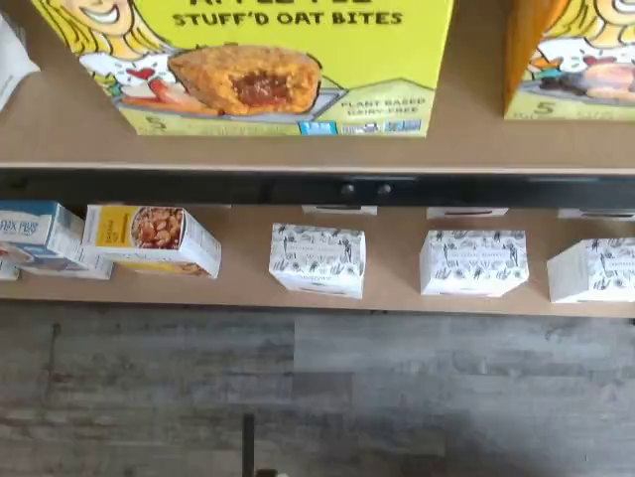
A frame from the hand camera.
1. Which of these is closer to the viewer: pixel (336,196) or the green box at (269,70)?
The green box at (269,70)
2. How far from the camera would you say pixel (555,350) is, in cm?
97.4 centimeters
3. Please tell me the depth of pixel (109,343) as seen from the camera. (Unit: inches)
41.0 inches
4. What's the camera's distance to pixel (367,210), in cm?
96.6 centimeters
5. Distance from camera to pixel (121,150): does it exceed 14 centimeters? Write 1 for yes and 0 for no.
1
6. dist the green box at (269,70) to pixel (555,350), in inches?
33.6 inches
